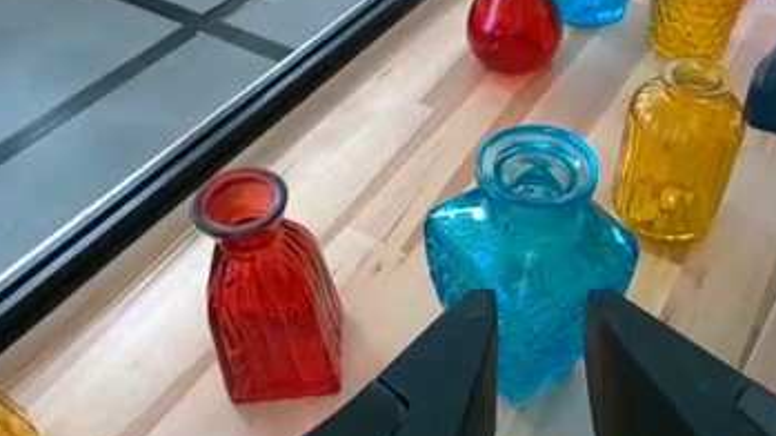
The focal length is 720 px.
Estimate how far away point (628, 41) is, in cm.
55.7
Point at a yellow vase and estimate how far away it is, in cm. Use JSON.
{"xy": [685, 125], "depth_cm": 36.0}
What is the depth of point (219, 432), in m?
0.33
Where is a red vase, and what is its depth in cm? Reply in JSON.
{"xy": [274, 303], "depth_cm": 29.8}
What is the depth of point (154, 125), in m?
1.80
